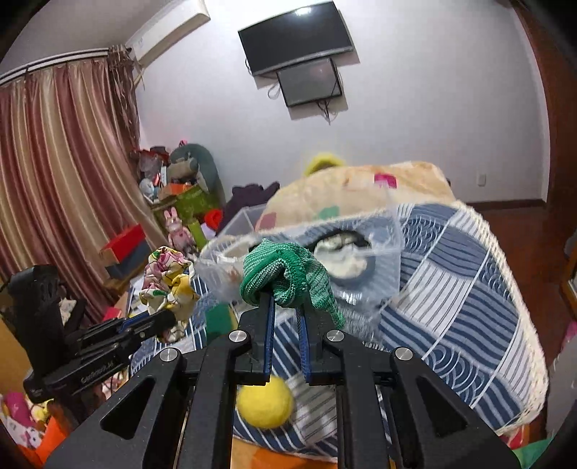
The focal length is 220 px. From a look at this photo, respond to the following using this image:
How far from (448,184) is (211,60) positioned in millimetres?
1827

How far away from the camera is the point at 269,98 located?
4.577 ft

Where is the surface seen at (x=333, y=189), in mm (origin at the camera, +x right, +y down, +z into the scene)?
(181, -179, 767)

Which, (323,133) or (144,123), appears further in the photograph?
(144,123)

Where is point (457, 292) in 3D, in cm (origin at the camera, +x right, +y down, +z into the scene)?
(18.3, 5.5, 17.6)

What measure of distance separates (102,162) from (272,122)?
145.2 centimetres

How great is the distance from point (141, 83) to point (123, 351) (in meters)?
2.54

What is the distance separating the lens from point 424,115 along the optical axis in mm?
1118

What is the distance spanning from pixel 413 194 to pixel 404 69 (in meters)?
1.11

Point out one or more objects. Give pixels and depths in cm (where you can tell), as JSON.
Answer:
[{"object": "green knitted cloth", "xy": [285, 274], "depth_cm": 11.1}, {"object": "yellow pom-pom ball", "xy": [265, 400], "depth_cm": 13.9}, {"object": "clear plastic box", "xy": [382, 235]}]

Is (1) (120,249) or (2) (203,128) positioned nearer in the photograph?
(1) (120,249)

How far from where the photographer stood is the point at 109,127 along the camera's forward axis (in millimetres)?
1334

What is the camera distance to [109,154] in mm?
1354

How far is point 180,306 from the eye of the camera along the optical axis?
19.1cm

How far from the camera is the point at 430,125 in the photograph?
1140 mm

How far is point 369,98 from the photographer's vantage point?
1197 millimetres

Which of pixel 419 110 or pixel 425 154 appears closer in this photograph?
pixel 419 110

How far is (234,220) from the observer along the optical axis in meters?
0.37
